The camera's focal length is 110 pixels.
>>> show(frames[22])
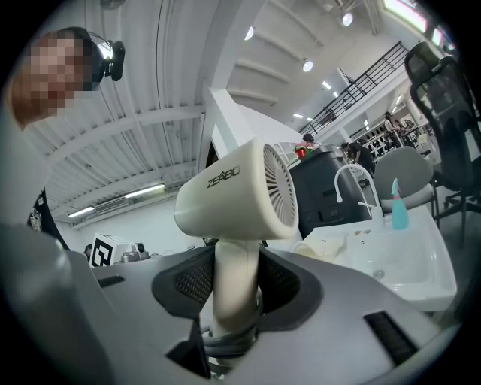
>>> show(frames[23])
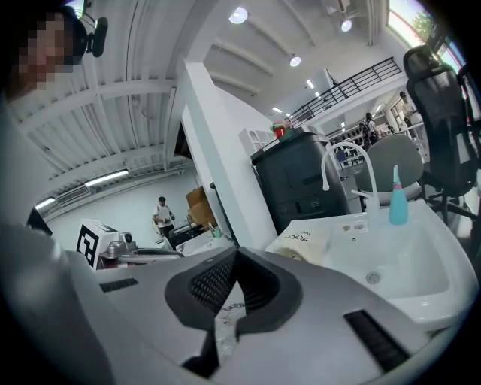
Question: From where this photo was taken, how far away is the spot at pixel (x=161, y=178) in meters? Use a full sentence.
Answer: Along the camera's viewing axis, the spot at pixel (x=161, y=178) is 3.68 m out.

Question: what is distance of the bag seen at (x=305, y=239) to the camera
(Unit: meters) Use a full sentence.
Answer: The camera sees the bag seen at (x=305, y=239) at a depth of 0.39 m.

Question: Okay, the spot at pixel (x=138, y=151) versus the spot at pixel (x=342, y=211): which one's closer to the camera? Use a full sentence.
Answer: When the spot at pixel (x=138, y=151) and the spot at pixel (x=342, y=211) are compared by distance to the camera, the closer is the spot at pixel (x=342, y=211).

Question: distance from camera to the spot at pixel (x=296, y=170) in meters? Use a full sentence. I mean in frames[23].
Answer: The spot at pixel (x=296, y=170) appears at a camera distance of 0.69 m.

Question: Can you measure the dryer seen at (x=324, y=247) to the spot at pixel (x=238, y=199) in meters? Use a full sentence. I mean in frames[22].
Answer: The distance of the dryer seen at (x=324, y=247) from the spot at pixel (x=238, y=199) is about 0.62 m.

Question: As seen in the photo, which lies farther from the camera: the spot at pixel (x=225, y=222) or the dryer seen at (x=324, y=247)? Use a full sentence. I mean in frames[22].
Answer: Between the spot at pixel (x=225, y=222) and the dryer seen at (x=324, y=247), the object deeper in the scene is the dryer seen at (x=324, y=247).

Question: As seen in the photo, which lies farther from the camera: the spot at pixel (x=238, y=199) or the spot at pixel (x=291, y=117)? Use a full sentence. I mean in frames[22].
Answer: Comparing the spot at pixel (x=291, y=117) and the spot at pixel (x=238, y=199), the more distant object is the spot at pixel (x=291, y=117).

